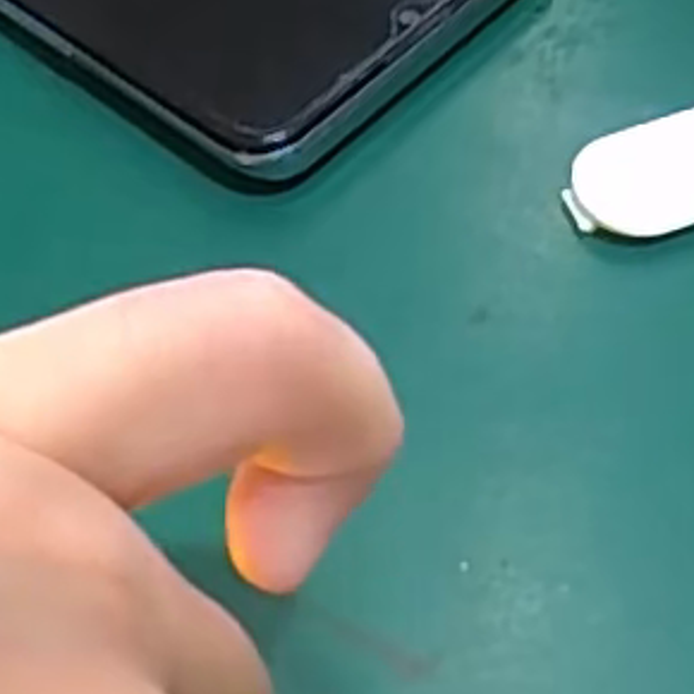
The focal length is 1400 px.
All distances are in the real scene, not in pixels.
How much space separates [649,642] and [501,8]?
11.1 centimetres

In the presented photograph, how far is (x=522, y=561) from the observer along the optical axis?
0.181 meters

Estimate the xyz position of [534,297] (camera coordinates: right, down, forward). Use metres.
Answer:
(0.028, -0.007, 0.205)

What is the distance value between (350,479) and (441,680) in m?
0.063

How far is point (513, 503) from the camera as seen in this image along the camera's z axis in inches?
7.34

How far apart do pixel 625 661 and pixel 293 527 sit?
2.61 inches

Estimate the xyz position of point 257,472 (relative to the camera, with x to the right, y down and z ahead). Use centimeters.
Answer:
(-0.8, 1.1, 12.2)

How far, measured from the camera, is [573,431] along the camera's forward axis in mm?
192

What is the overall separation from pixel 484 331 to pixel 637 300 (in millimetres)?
23

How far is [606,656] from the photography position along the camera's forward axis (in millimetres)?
172

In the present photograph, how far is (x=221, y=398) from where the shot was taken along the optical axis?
10.7 cm

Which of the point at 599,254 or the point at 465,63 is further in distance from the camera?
the point at 465,63

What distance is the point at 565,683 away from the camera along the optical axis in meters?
0.171

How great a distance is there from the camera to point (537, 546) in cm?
18.2

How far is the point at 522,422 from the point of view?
19.4 centimetres

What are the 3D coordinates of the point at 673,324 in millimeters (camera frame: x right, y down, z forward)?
(47, -3, 200)

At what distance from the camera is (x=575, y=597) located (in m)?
0.177

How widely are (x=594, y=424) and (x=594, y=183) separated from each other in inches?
1.59

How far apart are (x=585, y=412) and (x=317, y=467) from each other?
83mm
